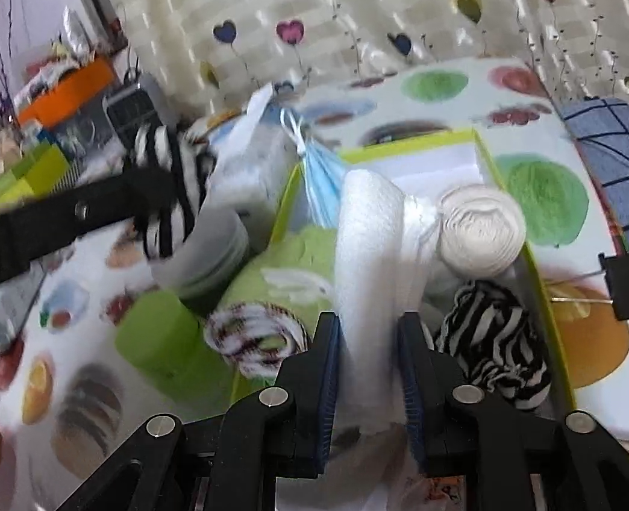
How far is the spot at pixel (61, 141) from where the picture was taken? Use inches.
around 28.9in

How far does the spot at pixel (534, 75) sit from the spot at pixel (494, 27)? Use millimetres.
around 199mm

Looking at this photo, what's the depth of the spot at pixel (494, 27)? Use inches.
around 18.8in

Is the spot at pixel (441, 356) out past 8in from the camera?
nope

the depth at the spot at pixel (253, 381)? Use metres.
around 0.181m

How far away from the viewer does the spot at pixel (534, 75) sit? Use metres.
around 0.358m

